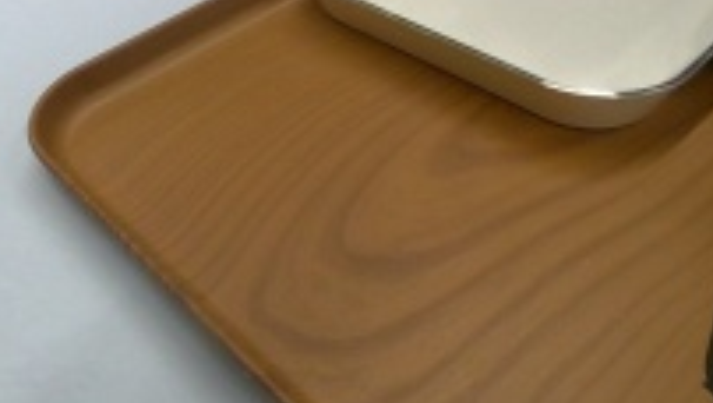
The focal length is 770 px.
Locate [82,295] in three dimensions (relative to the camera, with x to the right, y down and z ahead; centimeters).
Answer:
(-7.7, 2.6, 20.7)

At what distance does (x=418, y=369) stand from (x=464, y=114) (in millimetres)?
96

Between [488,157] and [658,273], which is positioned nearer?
[658,273]

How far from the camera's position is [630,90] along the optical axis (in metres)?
0.234

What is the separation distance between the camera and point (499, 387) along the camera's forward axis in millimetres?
180

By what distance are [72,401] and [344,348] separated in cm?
6.9

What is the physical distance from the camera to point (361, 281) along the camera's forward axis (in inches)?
8.02

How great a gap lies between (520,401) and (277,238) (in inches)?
3.12

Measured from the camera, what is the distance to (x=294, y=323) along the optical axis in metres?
0.194

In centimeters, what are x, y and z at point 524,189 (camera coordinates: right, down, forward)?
(4.8, -0.3, 22.6)

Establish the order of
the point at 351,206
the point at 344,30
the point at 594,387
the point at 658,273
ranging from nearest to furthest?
the point at 594,387
the point at 658,273
the point at 351,206
the point at 344,30

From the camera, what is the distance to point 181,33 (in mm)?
282

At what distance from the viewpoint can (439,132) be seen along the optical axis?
0.244 meters

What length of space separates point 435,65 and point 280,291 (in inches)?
4.23

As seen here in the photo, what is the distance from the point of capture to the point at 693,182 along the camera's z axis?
22.5cm

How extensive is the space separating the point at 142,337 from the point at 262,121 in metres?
0.086

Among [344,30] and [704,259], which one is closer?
[704,259]

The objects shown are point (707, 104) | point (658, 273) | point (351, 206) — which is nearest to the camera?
point (658, 273)

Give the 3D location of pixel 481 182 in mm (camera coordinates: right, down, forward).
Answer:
(36, -5, 228)

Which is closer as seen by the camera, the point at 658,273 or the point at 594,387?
the point at 594,387

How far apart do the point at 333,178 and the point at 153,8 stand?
0.133m

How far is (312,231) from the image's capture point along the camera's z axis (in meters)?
0.217

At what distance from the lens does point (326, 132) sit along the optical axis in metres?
0.246
